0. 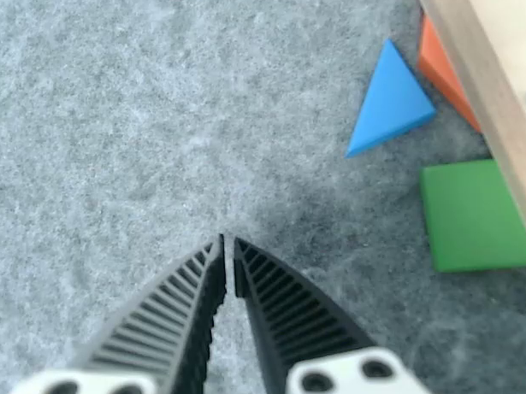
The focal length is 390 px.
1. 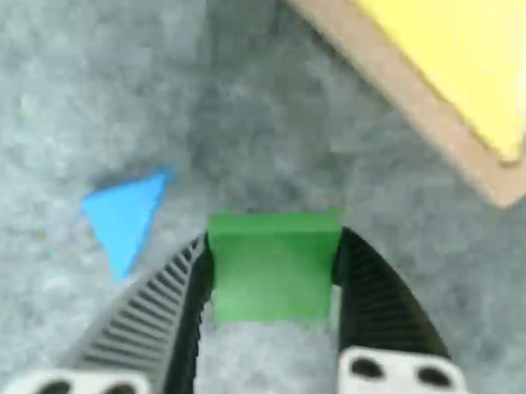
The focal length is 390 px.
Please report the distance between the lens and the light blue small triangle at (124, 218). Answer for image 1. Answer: about 130 mm
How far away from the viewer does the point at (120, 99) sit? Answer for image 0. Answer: about 162 mm
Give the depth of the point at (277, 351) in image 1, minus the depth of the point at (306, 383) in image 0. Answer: 85 mm
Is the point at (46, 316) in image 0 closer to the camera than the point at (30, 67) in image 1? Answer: no
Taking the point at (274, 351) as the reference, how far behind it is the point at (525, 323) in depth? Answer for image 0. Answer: about 36 mm
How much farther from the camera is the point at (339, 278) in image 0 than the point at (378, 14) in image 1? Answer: 28 mm
